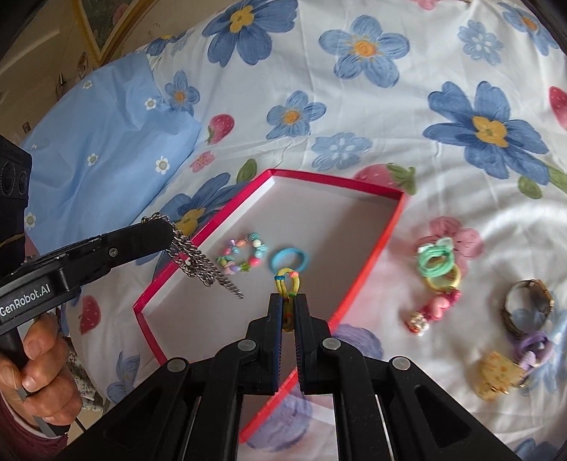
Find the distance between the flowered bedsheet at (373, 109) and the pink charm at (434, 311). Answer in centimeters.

40.2 cm

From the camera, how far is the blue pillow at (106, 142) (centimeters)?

56.0 cm

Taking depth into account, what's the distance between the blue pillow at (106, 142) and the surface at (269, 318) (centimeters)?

82.8 cm

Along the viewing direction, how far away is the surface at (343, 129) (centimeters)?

41.3 cm

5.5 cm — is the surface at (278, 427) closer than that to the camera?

no

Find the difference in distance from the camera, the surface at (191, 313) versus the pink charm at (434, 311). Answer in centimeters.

8.6 cm

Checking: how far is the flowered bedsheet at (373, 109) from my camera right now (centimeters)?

39.4 cm

